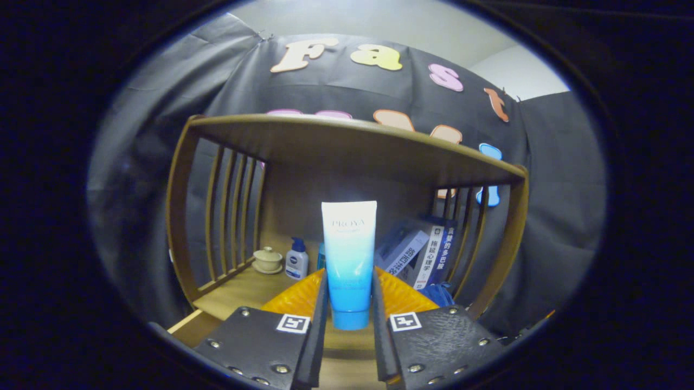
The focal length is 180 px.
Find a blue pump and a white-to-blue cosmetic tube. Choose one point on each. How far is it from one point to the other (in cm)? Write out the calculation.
Blue pump: at (297, 259), depth ≈ 43.2 cm
White-to-blue cosmetic tube: at (349, 260), depth ≈ 12.0 cm
Offset across the image ≈ 18.8 cm
Depth offset = 43.2 - 12.0 = 31.2 cm
Total distance = √(offset across the image² + depth offset²) = √(18.8² + 31.2²) = 36.4 cm
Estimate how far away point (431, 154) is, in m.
0.23
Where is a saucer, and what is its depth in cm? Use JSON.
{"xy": [264, 272], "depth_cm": 41.9}
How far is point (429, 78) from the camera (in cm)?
55.9
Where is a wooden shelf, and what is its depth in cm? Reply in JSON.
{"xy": [347, 146], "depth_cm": 25.9}
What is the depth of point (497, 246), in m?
0.62
